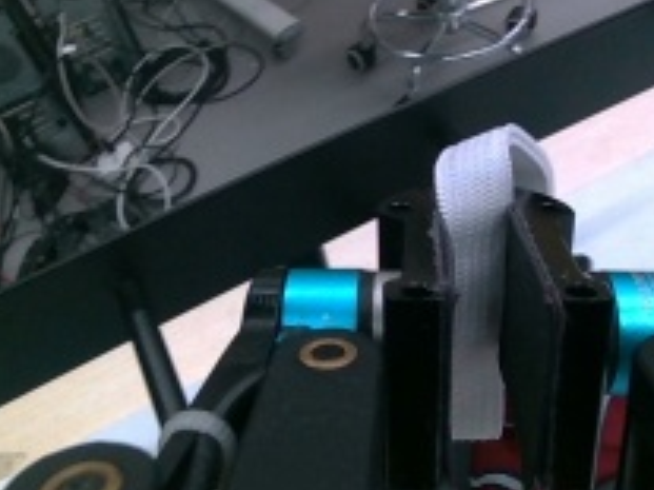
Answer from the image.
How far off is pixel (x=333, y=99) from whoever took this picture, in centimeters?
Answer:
Pixel (x=333, y=99) sits about 142.1 centimeters away.
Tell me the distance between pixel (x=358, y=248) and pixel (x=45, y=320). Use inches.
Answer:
Around 10.3 inches, point to point.
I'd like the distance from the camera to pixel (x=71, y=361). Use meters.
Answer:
That's 0.131 meters.
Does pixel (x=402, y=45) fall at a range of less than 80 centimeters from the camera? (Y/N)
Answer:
N.
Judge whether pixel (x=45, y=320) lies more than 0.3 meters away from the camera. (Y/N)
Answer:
N.
